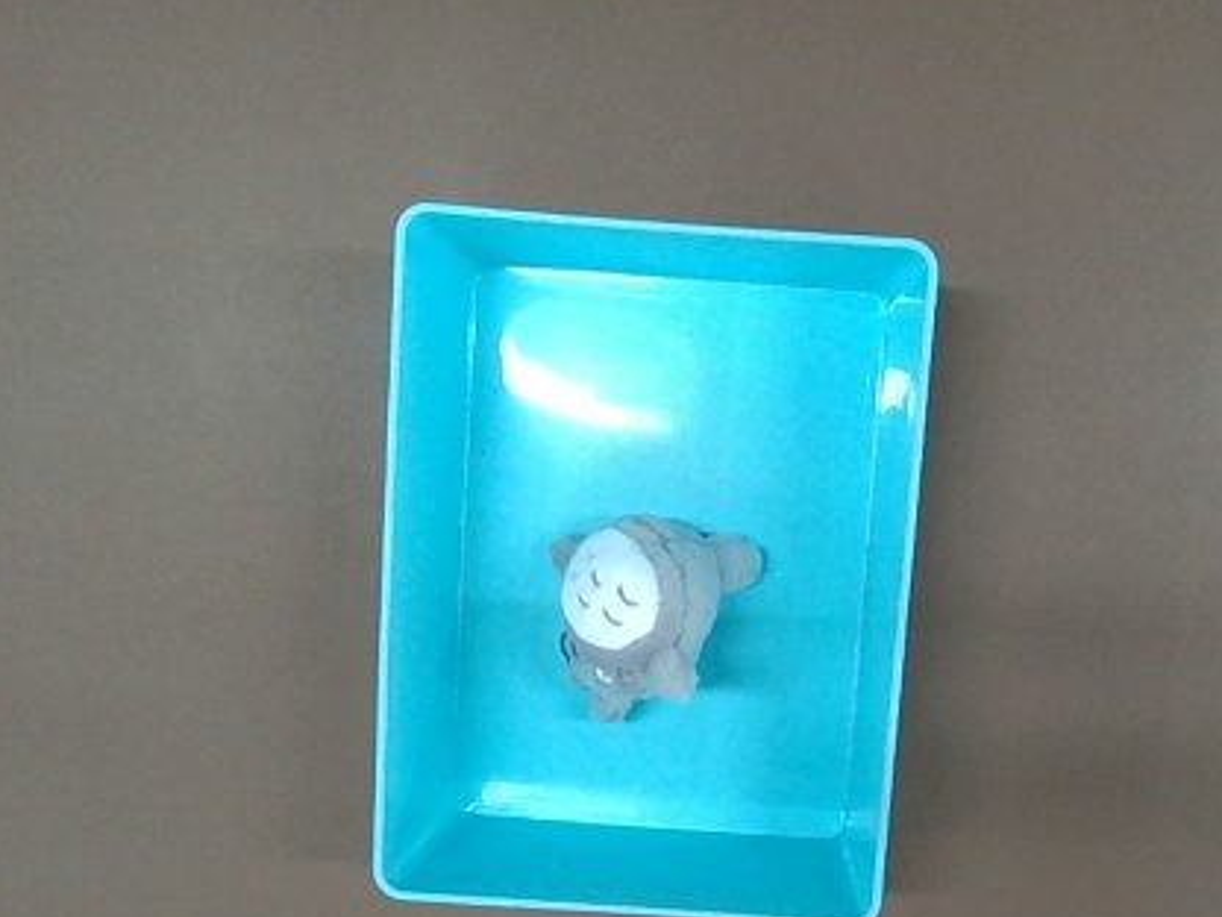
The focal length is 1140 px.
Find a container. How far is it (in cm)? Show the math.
Pixel: (392, 556)
Edge pixels: (618, 913), (670, 224)
Size in pixels = √((670 − 618)² + (913 − 224)²) = 691 px
True size ≈ 32.4 cm
Distance from the camera = focal length × true size ÷ size in pixels = 1140 × 32.4 ÷ 691 = 53.5 cm
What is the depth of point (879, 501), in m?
0.60
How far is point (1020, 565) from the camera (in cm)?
62.7
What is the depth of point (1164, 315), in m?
0.61
